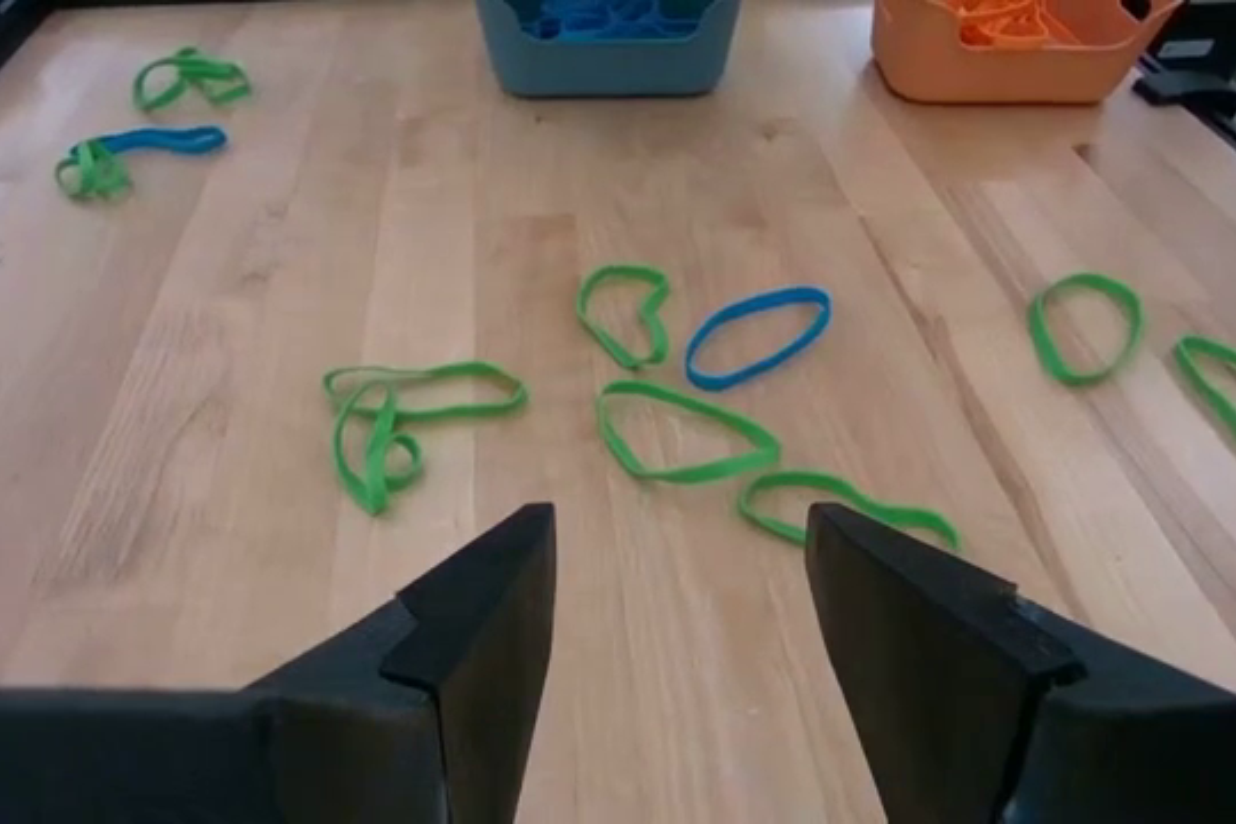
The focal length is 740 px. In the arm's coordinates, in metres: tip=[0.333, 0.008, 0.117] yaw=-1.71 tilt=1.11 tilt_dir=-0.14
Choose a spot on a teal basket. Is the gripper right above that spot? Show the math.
Teal basket: at (667, 67)
Going straight down, the gripper lands at: (660, 801)
Offset right in the image ≈ 0.017 m
Offset up in the image ≈ 0.373 m
Image right, in the arm's axes = (cos(yaw), sin(yaw)) = (cos(-1.71), sin(-1.71)) = (-0.139, -0.990)
Image up, in the arm's axes = (-sin(yaw), cos(yaw)) = (0.990, -0.139)
Move = offset right × image right + offset up × image up = 0.017 × (-0.139, -0.990) + 0.373 × (0.990, -0.139) = (0.367, -0.069) m
Goal = tip + move = (0.333, 0.008) + (0.367, -0.069) = (0.700, -0.061) m
Length of the move = √(0.367² + (-0.069)²) = 0.373 m
Lined up (within 0.02 m)? 0.373 ≥ 0.02, so no
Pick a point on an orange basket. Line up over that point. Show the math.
Orange basket: at (962, 49)
Going straight down, the gripper lands at: (660, 801)
Offset right in the image ≈ 0.178 m
Offset up in the image ≈ 0.363 m
Image right, in the arm's axes = (cos(yaw), sin(yaw)) = (cos(-1.71), sin(-1.71)) = (-0.139, -0.990)
Image up, in the arm's axes = (-sin(yaw), cos(yaw)) = (0.990, -0.139)
Move = offset right × image right + offset up × image up = 0.178 × (-0.139, -0.990) + 0.363 × (0.990, -0.139) = (0.335, -0.227) m
Goal = tip + move = (0.333, 0.008) + (0.335, -0.227) = (0.668, -0.219) m
Length of the move = √(0.335² + (-0.227)²) = 0.405 m
Lined up already (within 0.02 m)? 0.405 ≥ 0.02, so no
